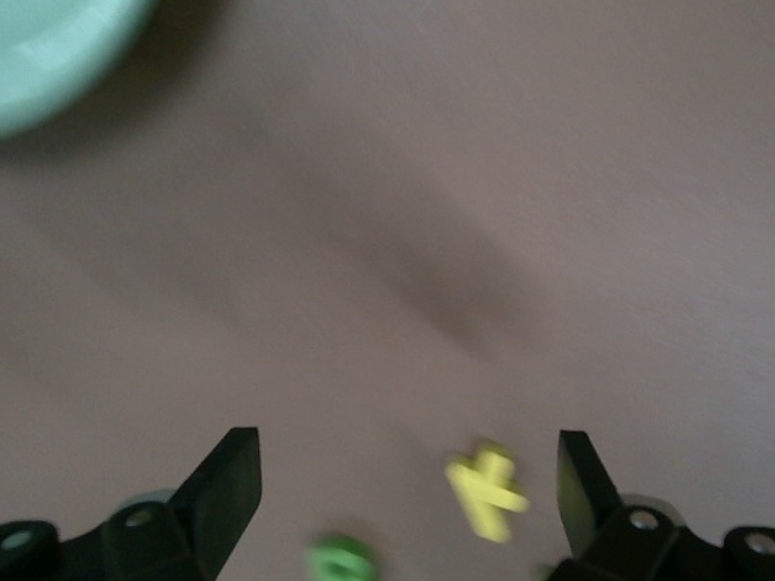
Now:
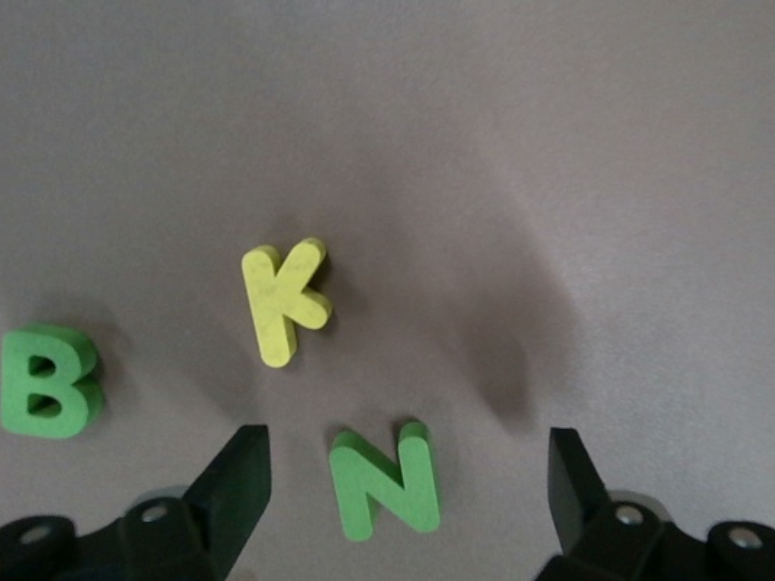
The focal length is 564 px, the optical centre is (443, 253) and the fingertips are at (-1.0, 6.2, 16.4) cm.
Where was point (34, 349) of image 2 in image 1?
[332, 560]
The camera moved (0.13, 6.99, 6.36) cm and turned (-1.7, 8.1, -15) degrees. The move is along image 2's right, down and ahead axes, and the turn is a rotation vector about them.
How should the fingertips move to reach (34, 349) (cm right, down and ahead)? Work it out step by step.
In image 1: (332, 560)
Lens distortion: small
Without the rotation = (332, 560) rotated by (1.7, -8.1, 15) degrees = (172, 502)
Disparity in y = 502 - 349 = 153 px
Pixels from centre = 502 - 253 = 249 px
Depth = (focal length * move down - pixels from centre * move ahead) / disparity = (564 * 6.99 - 249 * 6.36) / 153 = (3942.36 - 1583.64) / 153 = 2358.72 / 153 = 15.4 cm
Right of the camera ≈ -11.3 cm
Down from the camera ≈ 2.7 cm
From the fingertips = (right, down, depth) - fingertips = (-11.3, 2.7, 15.4) - (-1.0, 6.2, 16.4) = (-10.3, -3.5, -1.0) cm
Between the fingers? no
